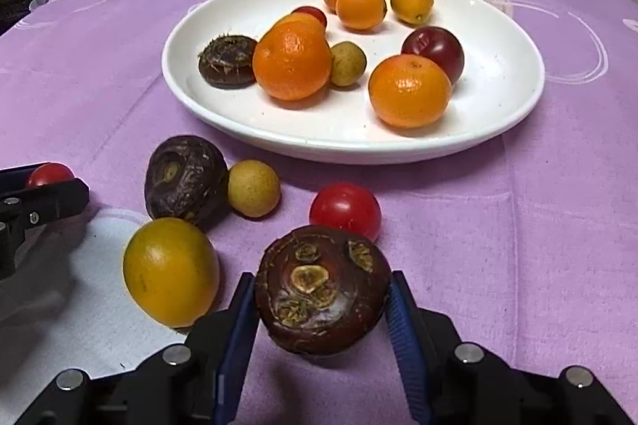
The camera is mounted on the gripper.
Prompt: If the gripper were lined up over the red tomato at pixel (x=345, y=205) but meant to reach the yellow fruit at pixel (x=170, y=261), which way should it shift in the image, right or left?
(A) right
(B) left
Response: B

Prompt: Would the yellow fruit at pixel (x=170, y=261) have to move rightward in the picture to reach its centre?
(A) yes
(B) no
Response: A

Prompt: Using top-left origin pixel coordinates, which of the dark fruit at pixel (x=321, y=286) or the red tomato at pixel (x=345, y=205) has the maximum vertical coordinate?
(A) the dark fruit
(B) the red tomato
Response: A

